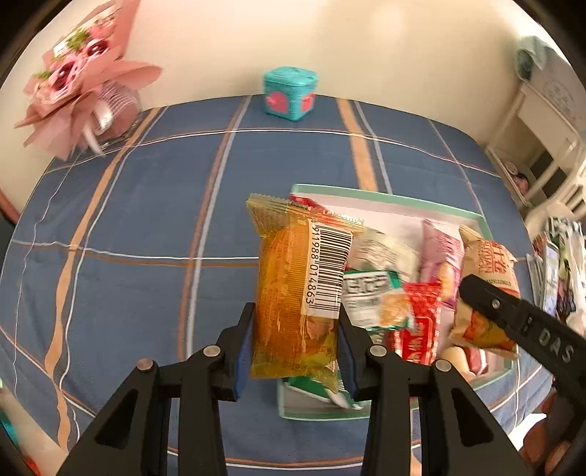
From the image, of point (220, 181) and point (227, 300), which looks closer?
point (227, 300)

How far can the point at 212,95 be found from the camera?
1.285ft

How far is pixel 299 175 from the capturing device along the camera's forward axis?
0.285 m

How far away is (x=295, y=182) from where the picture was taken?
28.0 centimetres

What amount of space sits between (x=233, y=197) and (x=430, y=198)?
283 millimetres

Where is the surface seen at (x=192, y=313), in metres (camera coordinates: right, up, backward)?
(-0.098, -0.061, -0.201)

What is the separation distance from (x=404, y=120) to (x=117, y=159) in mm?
595

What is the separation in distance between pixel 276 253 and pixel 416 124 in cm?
50.3

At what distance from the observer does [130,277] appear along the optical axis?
8.33 inches

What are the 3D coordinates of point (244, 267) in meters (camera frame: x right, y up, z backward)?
(-0.049, -0.016, -0.228)

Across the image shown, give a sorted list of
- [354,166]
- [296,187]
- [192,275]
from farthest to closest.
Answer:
1. [354,166]
2. [296,187]
3. [192,275]

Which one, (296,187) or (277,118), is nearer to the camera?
(296,187)

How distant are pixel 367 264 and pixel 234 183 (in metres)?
0.190

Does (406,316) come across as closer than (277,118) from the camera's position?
Yes

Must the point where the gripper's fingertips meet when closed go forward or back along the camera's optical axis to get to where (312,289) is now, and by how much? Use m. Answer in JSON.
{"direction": "back", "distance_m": 0.033}

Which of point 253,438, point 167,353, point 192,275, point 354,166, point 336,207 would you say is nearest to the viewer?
point 253,438

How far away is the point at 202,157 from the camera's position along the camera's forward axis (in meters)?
0.296

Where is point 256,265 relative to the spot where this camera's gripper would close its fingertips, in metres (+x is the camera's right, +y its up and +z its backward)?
(-0.035, 0.021, -0.099)

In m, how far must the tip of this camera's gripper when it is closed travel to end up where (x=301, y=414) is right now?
0.101

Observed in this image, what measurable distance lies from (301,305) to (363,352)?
0.110ft

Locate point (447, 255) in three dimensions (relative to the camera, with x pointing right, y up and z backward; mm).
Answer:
(166, -4, -198)

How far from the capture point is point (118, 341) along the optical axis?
177mm

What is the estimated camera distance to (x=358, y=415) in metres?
0.144

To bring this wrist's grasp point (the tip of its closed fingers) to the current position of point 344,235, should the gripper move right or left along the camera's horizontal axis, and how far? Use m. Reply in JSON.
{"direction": "right", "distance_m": 0.026}

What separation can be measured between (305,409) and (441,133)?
59.1 cm

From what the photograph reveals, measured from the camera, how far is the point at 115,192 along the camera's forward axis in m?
0.267

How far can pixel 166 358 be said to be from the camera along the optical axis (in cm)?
17.8
